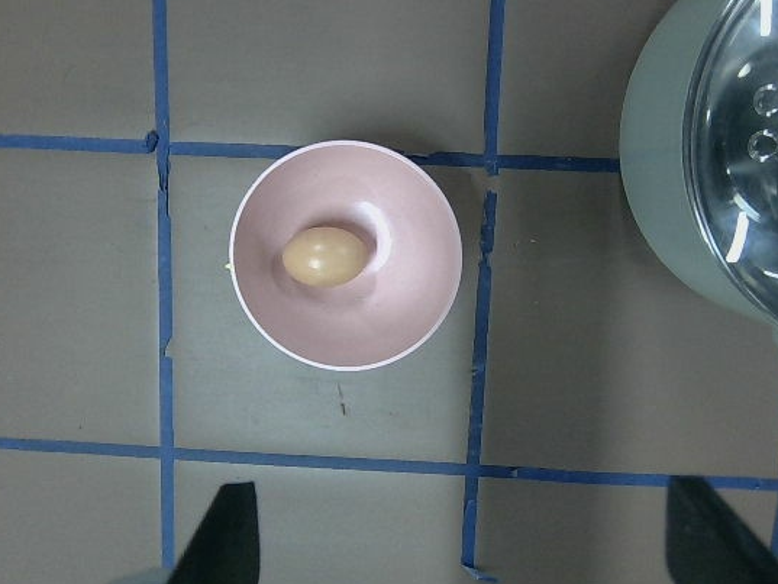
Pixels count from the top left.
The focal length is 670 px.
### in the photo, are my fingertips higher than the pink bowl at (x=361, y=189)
no

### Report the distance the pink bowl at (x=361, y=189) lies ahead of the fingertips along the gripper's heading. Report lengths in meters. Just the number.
0.324

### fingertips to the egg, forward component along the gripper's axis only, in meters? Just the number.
0.305

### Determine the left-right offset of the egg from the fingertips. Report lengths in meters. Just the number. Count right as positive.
-0.068

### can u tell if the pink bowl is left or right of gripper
left

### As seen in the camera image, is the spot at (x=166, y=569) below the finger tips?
yes

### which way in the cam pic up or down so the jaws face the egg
up

